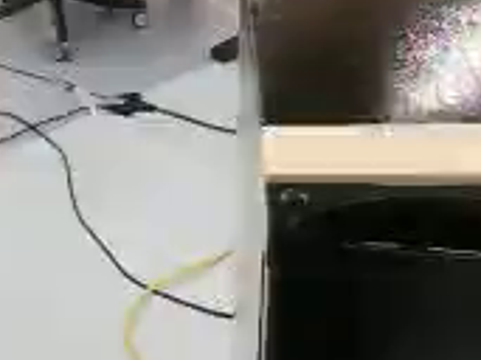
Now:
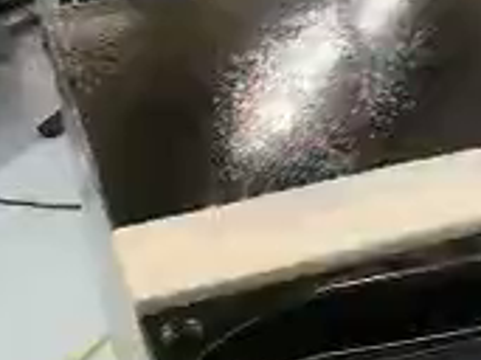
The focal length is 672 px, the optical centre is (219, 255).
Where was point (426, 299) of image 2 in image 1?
out of view
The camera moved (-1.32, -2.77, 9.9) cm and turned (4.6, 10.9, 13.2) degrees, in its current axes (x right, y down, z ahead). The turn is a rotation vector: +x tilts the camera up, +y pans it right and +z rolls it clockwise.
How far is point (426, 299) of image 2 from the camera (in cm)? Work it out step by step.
Same point in image 1: out of view, so can't triangulate
Depth ≈ 25.4 cm
